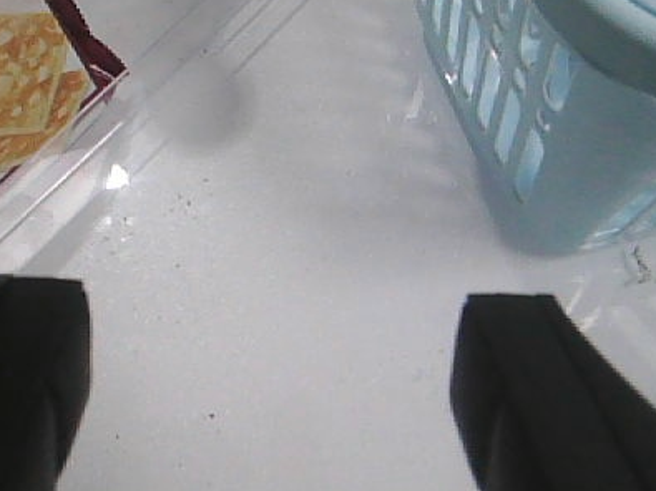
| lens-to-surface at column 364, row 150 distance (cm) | 39.4 |
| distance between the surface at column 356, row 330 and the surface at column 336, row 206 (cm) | 6.0 |
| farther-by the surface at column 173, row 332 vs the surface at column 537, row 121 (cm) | 5.0 |
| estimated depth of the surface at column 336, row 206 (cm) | 38.1 |
